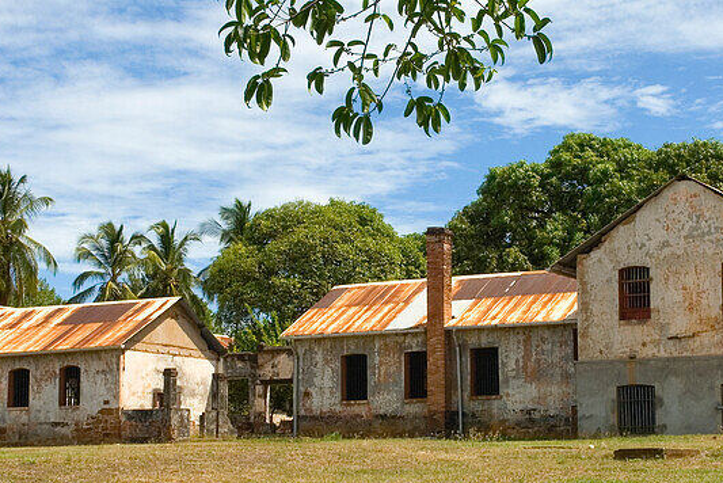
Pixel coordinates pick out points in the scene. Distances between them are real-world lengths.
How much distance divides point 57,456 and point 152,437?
1121 cm

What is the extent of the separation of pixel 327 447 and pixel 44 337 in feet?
51.3

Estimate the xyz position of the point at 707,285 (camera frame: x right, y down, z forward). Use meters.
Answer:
(7.83, 1.00, 27.60)

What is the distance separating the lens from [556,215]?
45.7 meters

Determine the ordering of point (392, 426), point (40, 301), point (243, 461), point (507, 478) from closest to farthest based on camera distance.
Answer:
point (507, 478), point (243, 461), point (392, 426), point (40, 301)

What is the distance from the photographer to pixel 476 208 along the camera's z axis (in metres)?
47.8

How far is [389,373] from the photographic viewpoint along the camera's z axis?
111ft

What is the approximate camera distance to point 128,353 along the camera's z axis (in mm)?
35644

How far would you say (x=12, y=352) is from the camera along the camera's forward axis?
36.7 meters

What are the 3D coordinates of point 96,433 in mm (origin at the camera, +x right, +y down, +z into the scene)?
(-7770, 5642, 35635)

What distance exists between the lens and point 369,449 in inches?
891

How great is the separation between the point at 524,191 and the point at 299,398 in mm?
15431

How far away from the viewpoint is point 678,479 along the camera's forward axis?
12.6m

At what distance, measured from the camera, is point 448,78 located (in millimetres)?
6932

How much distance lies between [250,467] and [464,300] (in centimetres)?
1577

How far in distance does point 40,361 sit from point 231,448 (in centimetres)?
1288

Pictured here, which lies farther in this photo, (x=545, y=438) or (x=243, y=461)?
(x=545, y=438)

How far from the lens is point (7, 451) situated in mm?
29732

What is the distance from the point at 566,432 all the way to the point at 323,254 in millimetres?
20416

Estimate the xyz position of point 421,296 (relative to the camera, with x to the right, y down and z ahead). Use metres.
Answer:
(1.74, 1.61, 35.45)

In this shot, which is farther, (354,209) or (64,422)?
(354,209)

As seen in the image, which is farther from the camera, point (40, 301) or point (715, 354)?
point (40, 301)

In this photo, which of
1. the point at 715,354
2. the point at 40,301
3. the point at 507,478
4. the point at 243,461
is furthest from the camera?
the point at 40,301
